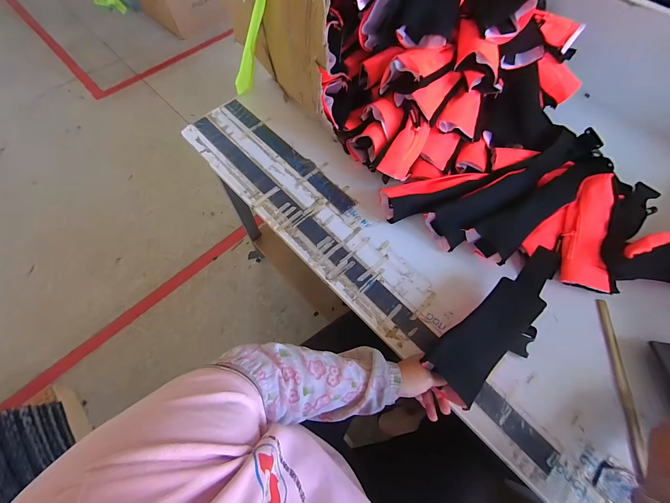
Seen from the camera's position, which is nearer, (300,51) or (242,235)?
(300,51)

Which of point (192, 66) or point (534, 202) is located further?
point (192, 66)

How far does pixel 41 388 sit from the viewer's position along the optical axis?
1067 mm

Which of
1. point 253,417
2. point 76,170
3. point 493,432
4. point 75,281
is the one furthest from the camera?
point 76,170

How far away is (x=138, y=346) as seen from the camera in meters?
1.221

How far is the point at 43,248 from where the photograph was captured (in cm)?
138.0

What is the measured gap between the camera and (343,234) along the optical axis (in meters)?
0.620

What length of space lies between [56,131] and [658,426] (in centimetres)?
257.6

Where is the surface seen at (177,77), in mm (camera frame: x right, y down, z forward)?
(-977, -1082, 1858)

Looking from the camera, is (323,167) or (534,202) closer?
(534,202)

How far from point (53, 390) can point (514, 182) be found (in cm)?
157.6

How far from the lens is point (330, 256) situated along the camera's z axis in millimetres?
602

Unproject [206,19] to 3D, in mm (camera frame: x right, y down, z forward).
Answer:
(-804, -1451, 1871)

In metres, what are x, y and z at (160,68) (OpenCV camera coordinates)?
(-1.106, -1.162, 1.894)

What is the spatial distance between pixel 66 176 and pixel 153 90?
2.387 feet

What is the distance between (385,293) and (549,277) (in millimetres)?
314

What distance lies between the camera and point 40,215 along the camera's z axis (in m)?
1.448

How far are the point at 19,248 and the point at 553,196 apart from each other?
6.635 feet

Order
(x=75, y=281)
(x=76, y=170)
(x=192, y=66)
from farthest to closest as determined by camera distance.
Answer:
(x=192, y=66) > (x=76, y=170) > (x=75, y=281)

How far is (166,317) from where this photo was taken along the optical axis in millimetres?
1264

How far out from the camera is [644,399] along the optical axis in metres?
0.477

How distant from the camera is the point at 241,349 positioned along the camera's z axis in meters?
0.373

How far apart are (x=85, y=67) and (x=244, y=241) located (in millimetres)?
1679
